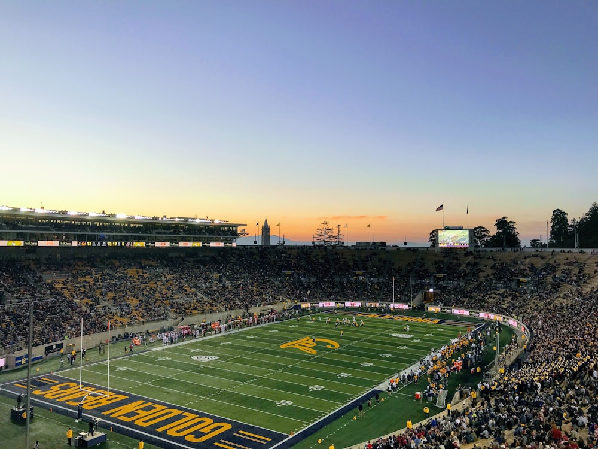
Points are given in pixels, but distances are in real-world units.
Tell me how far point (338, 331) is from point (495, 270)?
33885mm

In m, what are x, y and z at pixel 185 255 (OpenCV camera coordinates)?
(-18.43, 5.01, 76.44)

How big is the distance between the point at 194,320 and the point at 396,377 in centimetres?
2818

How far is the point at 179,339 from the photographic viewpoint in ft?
150

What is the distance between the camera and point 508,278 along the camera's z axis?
2667 inches

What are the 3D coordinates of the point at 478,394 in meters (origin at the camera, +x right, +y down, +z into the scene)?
(10.03, 9.47, 26.25)

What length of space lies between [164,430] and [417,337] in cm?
2925

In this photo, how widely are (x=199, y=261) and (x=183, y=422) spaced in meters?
51.9

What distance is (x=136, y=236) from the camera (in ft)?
220

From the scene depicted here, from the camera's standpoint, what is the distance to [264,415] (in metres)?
25.5

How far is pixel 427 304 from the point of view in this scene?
67.4m

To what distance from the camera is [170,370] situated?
34375mm

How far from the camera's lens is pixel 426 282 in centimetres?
7381

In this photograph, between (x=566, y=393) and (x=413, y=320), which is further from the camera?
(x=413, y=320)

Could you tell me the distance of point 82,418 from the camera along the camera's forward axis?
2467cm

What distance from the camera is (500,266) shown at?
72.4m

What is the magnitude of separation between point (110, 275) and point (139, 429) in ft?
127

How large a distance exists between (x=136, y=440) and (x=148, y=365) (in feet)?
46.3

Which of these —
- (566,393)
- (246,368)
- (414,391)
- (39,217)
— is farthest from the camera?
(39,217)

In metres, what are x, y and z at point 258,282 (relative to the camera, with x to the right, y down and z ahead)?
(-6.35, 8.95, 72.88)

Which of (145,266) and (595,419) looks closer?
(595,419)

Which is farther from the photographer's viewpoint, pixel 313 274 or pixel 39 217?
pixel 313 274

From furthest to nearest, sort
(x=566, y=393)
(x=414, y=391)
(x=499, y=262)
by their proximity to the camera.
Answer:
(x=499, y=262)
(x=414, y=391)
(x=566, y=393)
